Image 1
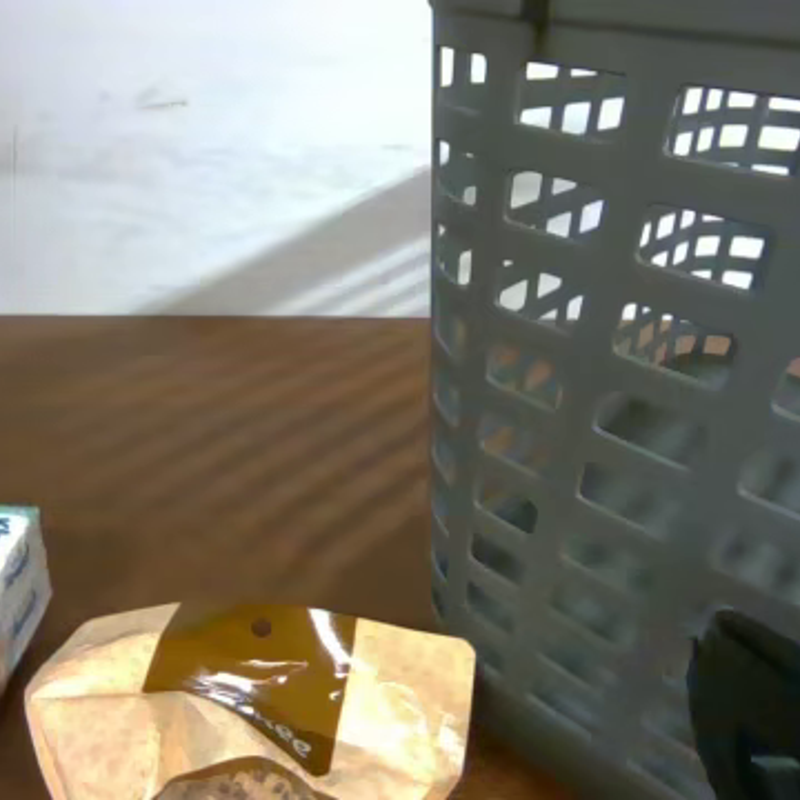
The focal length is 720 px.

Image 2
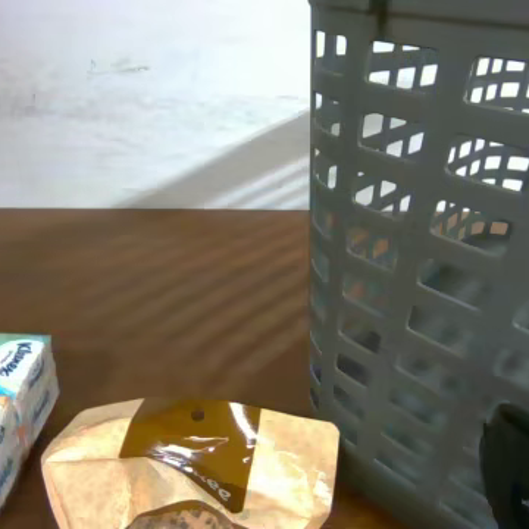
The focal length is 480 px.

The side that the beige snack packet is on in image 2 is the left.
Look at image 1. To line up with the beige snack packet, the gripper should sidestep left.
